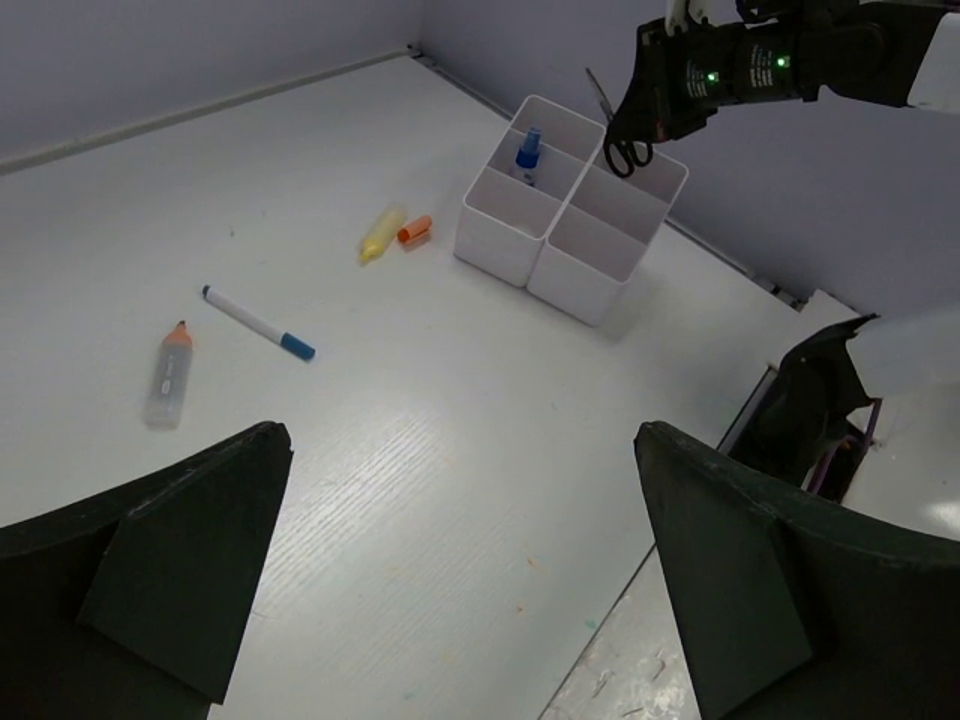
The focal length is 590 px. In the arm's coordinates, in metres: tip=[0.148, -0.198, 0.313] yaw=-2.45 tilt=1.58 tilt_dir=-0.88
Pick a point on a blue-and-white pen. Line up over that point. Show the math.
Blue-and-white pen: pixel (291, 344)
Going straight down, the gripper lands at: (377, 685)
Gap right in the picture ≈ -0.107 m
Gap up in the picture ≈ 0.268 m
Picture right, in the arm's axes = (cos(yaw), sin(yaw)) = (cos(-2.45), sin(-2.45)) = (-0.770, -0.638)
Picture up, in the arm's axes = (-sin(yaw), cos(yaw)) = (0.638, -0.770)
Move = gap right * picture right + gap up * picture up = -0.107 * (-0.770, -0.638) + 0.268 * (0.638, -0.770) = (0.253, -0.138) m
New position = tip + move = (0.148, -0.198) + (0.253, -0.138) = (0.401, -0.336) m
Length of the move = sqrt(0.253^2 + (-0.138)^2) = 0.288 m
Already lined up (within 0.02 m)? 0.288 >= 0.02, so no
